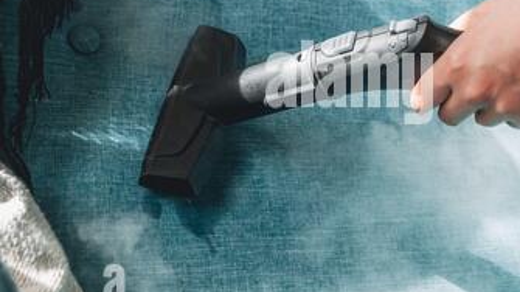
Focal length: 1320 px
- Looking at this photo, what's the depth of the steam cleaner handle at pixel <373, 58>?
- About 967mm.
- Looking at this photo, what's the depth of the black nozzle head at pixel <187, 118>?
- About 1008mm.
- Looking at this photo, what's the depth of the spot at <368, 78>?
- About 977mm.
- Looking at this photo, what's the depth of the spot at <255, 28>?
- About 1076mm.
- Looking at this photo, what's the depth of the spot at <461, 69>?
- About 952mm.
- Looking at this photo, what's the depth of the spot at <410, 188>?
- About 1107mm.
